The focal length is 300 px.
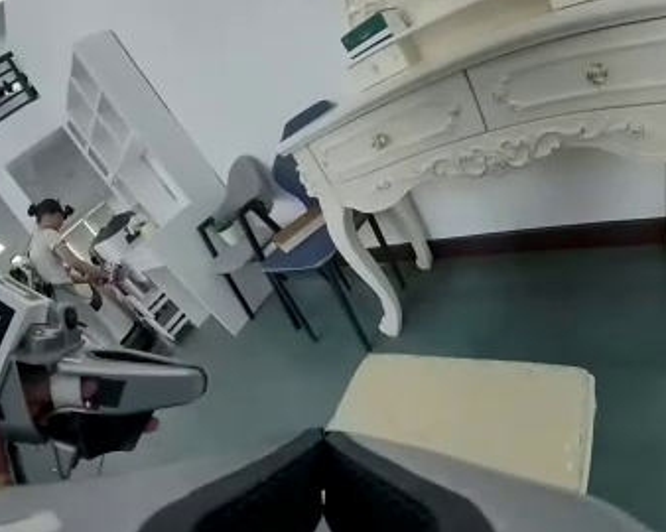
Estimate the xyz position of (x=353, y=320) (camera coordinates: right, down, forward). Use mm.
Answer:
(72, 186, 1010)

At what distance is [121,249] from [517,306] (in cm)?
284.0

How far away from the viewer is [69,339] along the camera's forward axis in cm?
17.5

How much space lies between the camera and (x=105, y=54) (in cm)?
118.9

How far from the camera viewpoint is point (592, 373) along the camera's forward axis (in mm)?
600

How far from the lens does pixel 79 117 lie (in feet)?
5.011

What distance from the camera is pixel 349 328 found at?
1238mm

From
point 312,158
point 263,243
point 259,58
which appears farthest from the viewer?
point 263,243

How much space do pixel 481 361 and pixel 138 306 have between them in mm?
2320

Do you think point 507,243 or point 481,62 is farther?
point 507,243

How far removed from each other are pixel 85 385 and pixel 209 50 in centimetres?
141.1

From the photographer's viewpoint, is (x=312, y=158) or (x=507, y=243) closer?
(x=312, y=158)

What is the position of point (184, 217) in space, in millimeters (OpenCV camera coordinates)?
(-803, -270, 1510)

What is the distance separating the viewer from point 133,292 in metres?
2.032

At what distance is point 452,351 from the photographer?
2.934ft

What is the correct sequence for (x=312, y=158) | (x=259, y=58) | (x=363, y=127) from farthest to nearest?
1. (x=259, y=58)
2. (x=312, y=158)
3. (x=363, y=127)

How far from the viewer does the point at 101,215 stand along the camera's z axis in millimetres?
3374

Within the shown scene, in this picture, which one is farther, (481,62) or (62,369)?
(481,62)

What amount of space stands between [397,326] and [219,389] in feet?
3.133

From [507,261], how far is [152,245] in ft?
5.313

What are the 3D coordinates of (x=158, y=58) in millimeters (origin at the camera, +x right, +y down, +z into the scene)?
(-866, -1064, 1219)

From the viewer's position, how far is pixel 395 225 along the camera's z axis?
130.1 centimetres

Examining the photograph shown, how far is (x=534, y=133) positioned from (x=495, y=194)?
1.863ft
